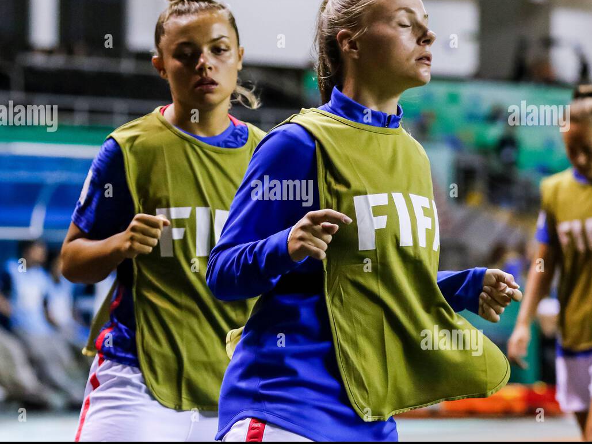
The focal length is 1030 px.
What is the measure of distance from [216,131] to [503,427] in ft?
27.9

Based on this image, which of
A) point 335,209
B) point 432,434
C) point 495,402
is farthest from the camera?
point 495,402

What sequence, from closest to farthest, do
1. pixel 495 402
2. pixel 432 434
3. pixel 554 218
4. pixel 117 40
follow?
pixel 554 218 < pixel 432 434 < pixel 495 402 < pixel 117 40

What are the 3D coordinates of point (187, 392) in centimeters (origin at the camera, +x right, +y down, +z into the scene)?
(-33, 52, 310)

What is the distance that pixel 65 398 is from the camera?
11169 millimetres

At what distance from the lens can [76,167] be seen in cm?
1150

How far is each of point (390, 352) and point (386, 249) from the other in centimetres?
25

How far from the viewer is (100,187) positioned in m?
3.16

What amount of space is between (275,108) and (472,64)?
3.52m

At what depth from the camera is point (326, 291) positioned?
2402 millimetres

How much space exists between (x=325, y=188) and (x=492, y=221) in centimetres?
1106

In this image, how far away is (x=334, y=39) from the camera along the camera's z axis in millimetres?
2695

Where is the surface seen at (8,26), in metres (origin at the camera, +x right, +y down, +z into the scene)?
(-4.14, -2.81, 14.71)

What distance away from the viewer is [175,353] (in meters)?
3.11

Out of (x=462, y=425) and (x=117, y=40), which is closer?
(x=462, y=425)

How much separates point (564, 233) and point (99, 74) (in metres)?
8.98

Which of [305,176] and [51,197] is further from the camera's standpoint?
[51,197]

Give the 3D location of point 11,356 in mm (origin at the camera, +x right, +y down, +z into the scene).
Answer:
(-3042, 1441, 10926)

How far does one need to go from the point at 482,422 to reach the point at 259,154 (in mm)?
9697

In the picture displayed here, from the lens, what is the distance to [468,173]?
1358cm

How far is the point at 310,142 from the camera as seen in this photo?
2426mm

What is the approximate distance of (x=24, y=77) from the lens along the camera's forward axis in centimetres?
1284
